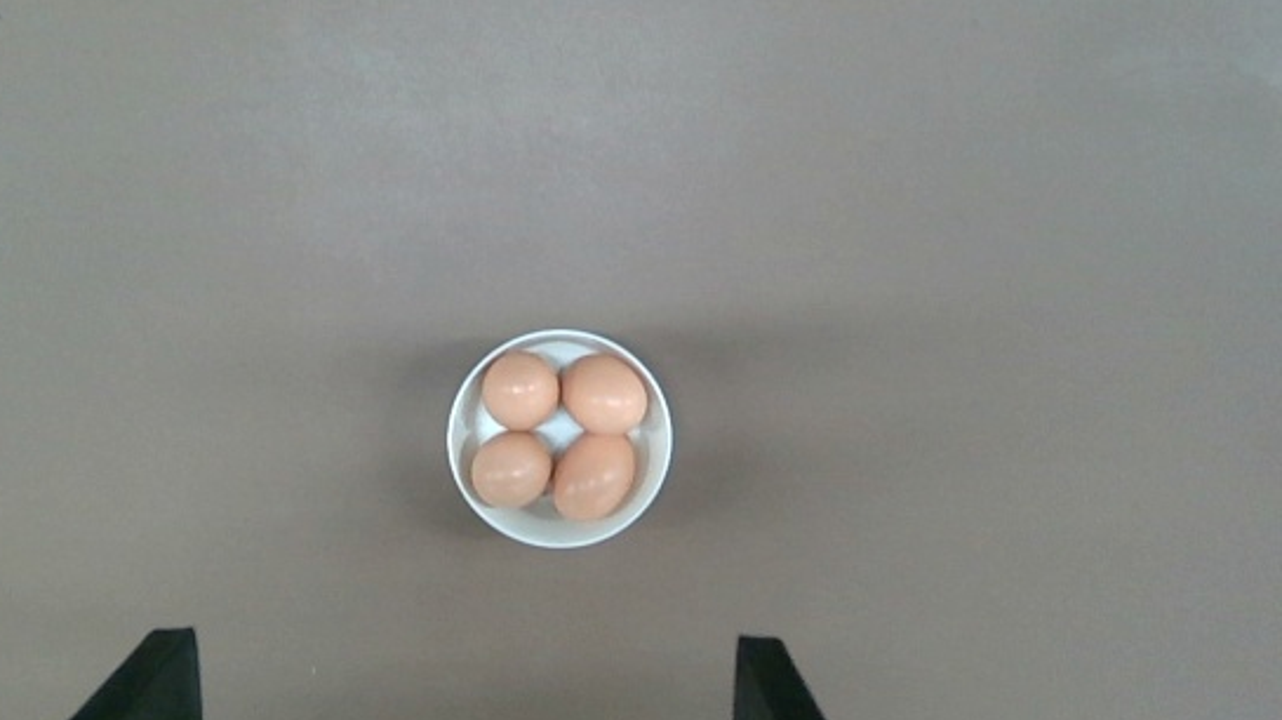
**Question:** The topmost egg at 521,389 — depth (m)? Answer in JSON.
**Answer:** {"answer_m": 0.478}

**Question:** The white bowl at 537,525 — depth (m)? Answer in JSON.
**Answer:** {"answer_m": 0.505}

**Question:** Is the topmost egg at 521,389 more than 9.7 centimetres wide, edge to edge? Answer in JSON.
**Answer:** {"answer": false}

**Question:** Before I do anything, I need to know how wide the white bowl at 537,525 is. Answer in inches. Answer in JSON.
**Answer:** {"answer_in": 4.8}

